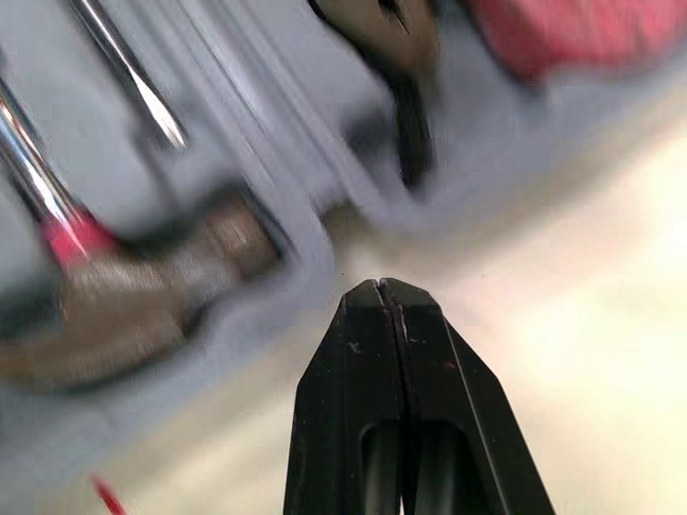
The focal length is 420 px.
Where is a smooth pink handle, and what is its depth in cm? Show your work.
Location: (82, 238)
Edges: (52, 247), (100, 226)
Size in pixels = √((100 − 52)² + (247 − 226)²) = 52 px
True size ≈ 1.2 cm
Distance from the camera = focal length × true size / size in pixels = 420 × 1.2 / 52 = 9.7 cm
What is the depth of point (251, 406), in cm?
10.2
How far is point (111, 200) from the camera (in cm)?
9.6
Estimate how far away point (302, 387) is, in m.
0.06
